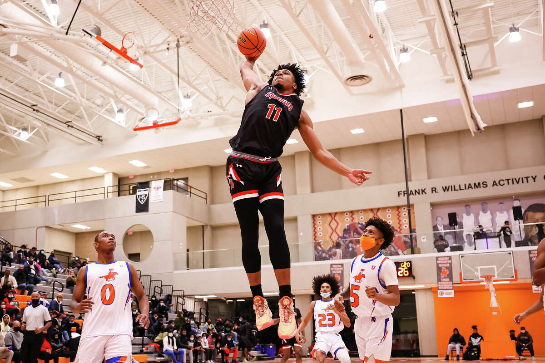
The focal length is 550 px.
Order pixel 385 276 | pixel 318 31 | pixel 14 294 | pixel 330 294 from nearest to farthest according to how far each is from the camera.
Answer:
pixel 385 276 → pixel 330 294 → pixel 14 294 → pixel 318 31

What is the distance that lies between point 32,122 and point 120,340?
23.7 meters

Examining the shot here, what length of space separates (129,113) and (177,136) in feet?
10.6

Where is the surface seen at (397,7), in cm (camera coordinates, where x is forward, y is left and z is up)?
(1964, -444, 619)

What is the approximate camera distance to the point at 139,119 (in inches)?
1005

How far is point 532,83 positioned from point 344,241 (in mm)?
9111

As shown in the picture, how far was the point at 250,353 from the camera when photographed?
22438 mm

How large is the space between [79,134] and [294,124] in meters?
24.5

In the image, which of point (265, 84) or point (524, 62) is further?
point (524, 62)

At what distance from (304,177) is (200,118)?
618 centimetres

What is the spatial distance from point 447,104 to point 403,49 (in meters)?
3.89

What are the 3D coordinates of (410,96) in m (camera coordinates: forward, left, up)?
(22.12, -5.55, 3.40)

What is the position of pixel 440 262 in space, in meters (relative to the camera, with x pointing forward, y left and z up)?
(20.38, -6.20, -3.00)

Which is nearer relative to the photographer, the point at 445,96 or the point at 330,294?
the point at 330,294

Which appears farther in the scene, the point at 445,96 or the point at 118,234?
the point at 118,234

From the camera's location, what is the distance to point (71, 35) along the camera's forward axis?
1734 centimetres

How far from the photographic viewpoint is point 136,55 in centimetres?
1694

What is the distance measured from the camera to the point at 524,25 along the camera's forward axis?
21.1 meters

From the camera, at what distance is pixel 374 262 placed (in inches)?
227

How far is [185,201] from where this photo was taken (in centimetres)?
2703

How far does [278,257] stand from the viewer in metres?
3.78

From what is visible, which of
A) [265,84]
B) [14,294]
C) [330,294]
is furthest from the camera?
[14,294]

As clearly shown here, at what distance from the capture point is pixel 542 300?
4.80m
